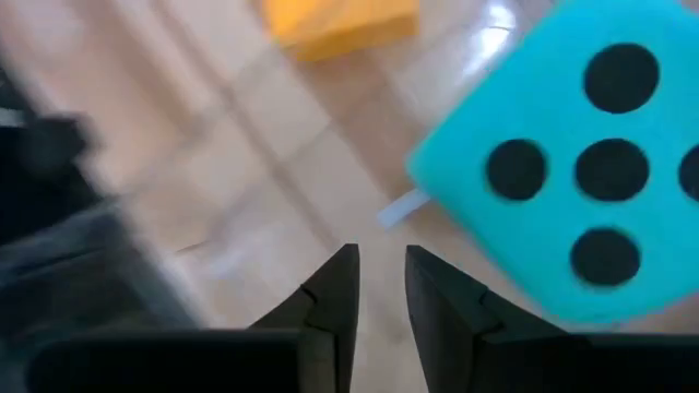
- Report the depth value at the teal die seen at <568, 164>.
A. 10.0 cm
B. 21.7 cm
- A
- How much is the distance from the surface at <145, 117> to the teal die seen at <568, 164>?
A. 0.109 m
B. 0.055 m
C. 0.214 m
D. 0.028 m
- C
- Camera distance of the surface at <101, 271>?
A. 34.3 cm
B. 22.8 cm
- B
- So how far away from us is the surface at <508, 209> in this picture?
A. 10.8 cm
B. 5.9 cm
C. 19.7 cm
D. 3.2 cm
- A
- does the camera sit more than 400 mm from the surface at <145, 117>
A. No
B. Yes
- A
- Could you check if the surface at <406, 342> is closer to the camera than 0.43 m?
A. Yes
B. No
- A
